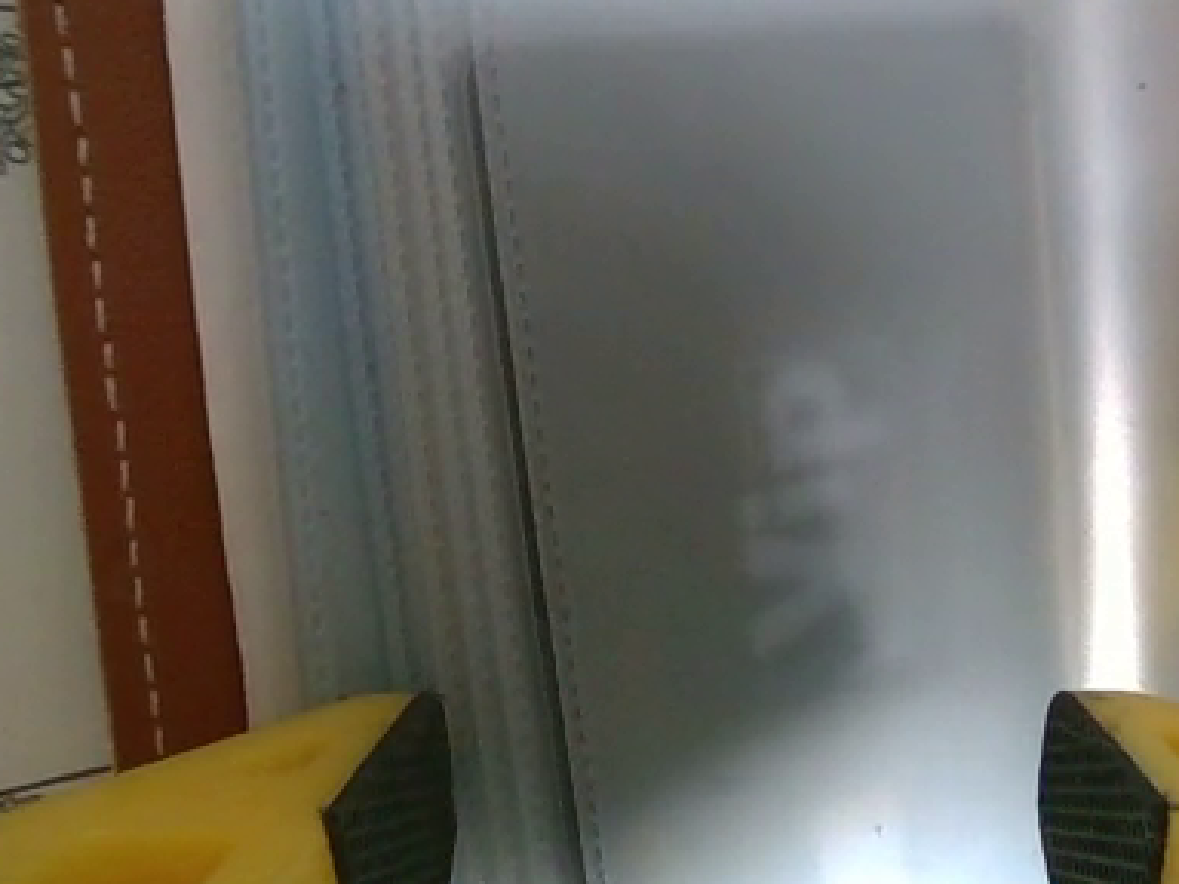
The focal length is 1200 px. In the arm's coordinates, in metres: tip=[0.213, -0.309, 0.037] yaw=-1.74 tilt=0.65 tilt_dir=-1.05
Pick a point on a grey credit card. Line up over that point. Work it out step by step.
Grey credit card: pixel (778, 498)
Spot straight below the gripper: (693, 711)
Offset right in the image ≈ 0.008 m
Offset up in the image ≈ 0.017 m
Image right, in the arm's axes = (cos(yaw), sin(yaw)) = (cos(-1.74), sin(-1.74)) = (-0.168, -0.986)
Image up, in the arm's axes = (-sin(yaw), cos(yaw)) = (0.986, -0.168)
Move = offset right × image right + offset up × image up = 0.008 × (-0.168, -0.986) + 0.017 × (0.986, -0.168) = (0.015, -0.011) m
Target = tip + move = (0.213, -0.309) + (0.015, -0.011) = (0.228, -0.320) m
Length of the move = √(0.015² + (-0.011)²) = 0.019 m
Lined up to begin with (within 0.02 m)? 0.019 < 0.02, so yes
